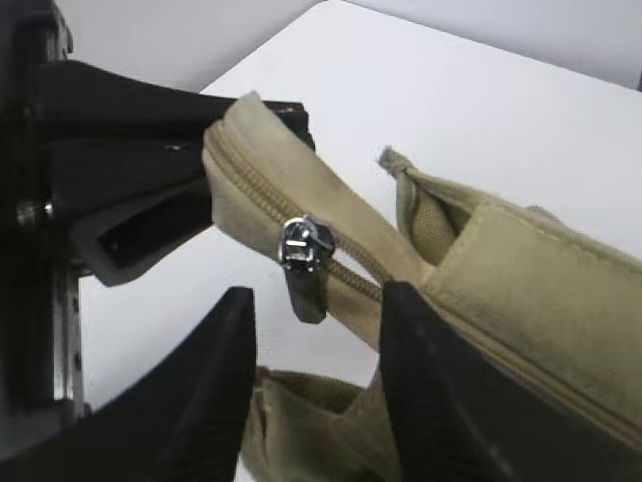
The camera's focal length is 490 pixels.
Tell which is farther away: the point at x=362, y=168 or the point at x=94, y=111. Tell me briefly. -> The farther one is the point at x=362, y=168.
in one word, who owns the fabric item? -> unknown
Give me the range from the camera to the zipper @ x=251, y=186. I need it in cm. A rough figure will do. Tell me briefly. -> 13 cm or so.
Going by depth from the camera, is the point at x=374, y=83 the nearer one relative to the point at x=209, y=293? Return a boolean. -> False
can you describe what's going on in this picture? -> a black robot gripper is pinching the edge of a tan fabric item that has a zipper along it. the fabric is bunched up over a plain, pale surface. two dark, blurry finger shapes poke up from the bottom of the view.
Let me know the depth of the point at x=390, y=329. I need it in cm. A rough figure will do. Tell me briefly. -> Looks like 11 cm.
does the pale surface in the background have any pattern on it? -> no, it looks plain.
